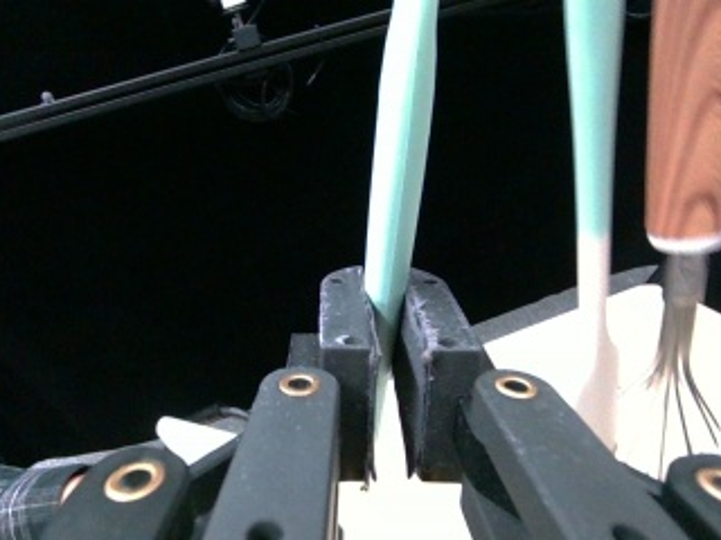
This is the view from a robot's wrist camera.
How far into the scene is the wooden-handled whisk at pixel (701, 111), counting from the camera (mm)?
Around 125 millimeters.

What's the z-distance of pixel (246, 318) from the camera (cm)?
Its depth is about 112.7 centimeters.

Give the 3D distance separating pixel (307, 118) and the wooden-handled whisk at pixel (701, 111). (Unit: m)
My estimate is 0.912 meters.

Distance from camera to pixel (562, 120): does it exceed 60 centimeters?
Yes

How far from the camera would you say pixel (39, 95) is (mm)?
Estimated at 809 millimeters.

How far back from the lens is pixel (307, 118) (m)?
0.976 meters, roughly.

